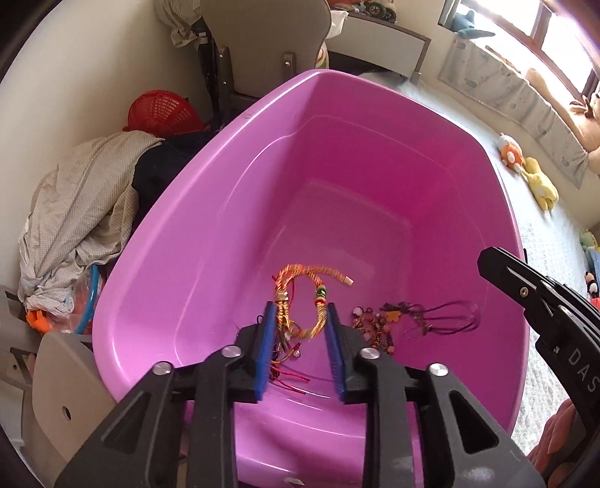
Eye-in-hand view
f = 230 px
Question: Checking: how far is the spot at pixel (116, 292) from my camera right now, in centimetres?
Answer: The spot at pixel (116, 292) sits about 7.8 cm away.

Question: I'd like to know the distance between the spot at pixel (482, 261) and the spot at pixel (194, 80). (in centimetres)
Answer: Looks like 128.3 cm.

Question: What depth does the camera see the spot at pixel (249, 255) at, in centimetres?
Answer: It's about 24.9 cm away.

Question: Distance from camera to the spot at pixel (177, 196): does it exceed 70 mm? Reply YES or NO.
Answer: YES

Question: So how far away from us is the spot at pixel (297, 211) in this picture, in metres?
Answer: The camera is 0.336 m from the spot at pixel (297, 211).

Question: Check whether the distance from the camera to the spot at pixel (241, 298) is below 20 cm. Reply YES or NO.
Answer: NO

